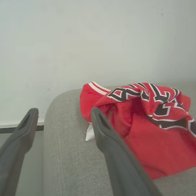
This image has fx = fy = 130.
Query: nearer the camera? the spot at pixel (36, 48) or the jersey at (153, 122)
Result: the jersey at (153, 122)
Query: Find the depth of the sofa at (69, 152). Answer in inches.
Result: 9.5 in
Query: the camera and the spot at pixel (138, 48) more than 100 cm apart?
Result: no
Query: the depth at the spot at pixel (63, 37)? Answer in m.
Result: 0.449 m
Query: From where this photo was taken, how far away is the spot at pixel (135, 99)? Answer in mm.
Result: 203 mm
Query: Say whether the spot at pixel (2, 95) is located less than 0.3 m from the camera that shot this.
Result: no
